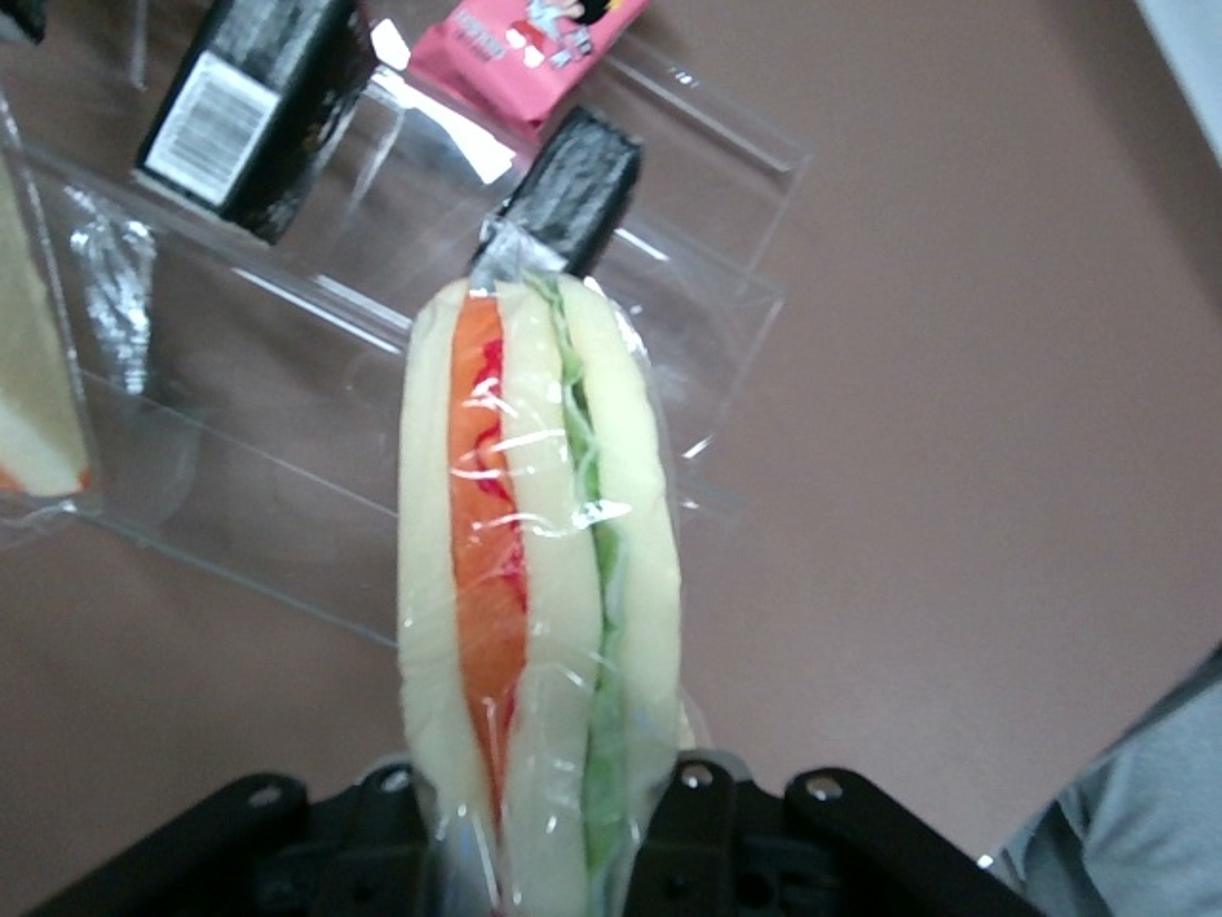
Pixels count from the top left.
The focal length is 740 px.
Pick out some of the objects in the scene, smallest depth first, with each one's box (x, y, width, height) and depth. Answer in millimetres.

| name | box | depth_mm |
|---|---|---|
| pink snack package | [409, 0, 240, 139] | 270 |
| clear plastic tray | [0, 0, 808, 640] | 326 |

